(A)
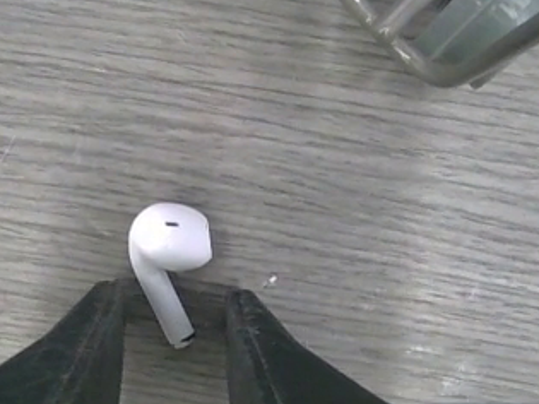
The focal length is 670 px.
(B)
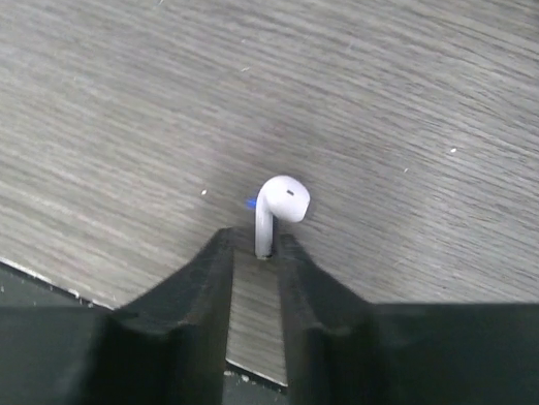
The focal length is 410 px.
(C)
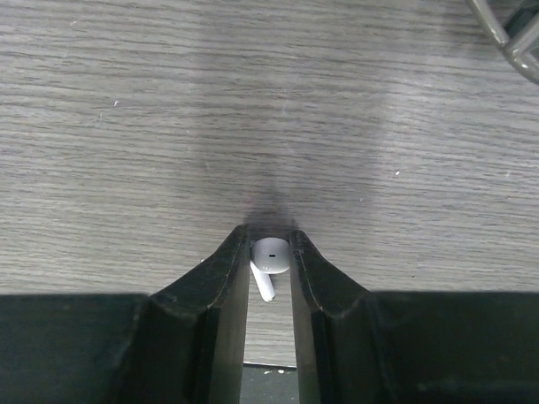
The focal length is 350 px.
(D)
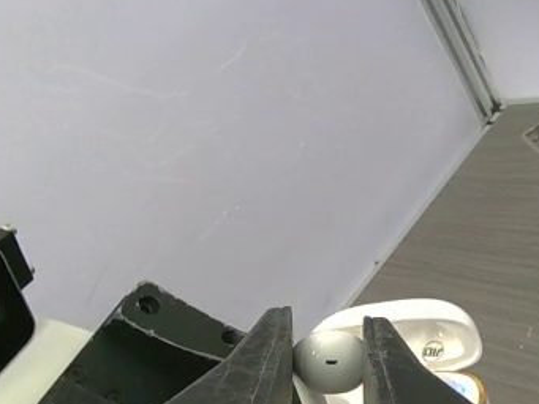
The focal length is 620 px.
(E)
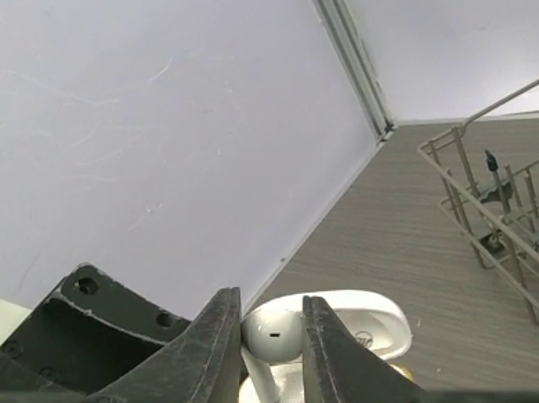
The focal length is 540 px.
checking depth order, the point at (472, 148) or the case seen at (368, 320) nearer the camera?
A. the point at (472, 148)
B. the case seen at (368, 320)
B
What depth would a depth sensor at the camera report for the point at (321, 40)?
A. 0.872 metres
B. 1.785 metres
A
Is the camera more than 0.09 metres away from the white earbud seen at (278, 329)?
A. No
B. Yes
B
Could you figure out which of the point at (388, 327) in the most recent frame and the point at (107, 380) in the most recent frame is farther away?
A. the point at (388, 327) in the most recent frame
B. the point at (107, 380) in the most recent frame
B
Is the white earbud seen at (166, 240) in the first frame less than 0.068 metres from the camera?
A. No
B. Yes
A
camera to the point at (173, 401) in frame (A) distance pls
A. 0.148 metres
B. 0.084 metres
A
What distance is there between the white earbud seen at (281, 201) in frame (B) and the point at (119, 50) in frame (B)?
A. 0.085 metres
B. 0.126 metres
A
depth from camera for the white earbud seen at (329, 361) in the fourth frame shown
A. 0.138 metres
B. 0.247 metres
A
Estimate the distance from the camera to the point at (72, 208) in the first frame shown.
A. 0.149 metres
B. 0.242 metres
A
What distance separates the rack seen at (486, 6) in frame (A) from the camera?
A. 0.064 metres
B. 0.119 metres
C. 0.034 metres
B
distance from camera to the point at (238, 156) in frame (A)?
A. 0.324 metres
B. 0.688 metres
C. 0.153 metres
C
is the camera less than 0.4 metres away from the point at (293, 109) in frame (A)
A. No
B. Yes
B
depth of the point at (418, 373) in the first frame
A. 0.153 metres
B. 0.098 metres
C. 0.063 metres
A
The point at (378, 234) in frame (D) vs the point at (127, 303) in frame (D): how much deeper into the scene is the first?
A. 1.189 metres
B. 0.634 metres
B
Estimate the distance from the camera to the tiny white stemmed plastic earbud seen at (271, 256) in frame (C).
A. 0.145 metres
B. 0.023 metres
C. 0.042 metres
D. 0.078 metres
A
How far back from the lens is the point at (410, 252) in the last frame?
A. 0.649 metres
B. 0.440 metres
A
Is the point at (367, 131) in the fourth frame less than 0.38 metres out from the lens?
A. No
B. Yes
A
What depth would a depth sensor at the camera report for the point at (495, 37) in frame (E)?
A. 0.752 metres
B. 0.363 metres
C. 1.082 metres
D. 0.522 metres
A
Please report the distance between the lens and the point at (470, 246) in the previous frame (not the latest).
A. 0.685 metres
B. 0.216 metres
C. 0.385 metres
A
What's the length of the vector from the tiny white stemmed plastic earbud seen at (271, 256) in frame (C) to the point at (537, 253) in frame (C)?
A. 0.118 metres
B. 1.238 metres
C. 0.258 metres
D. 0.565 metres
A
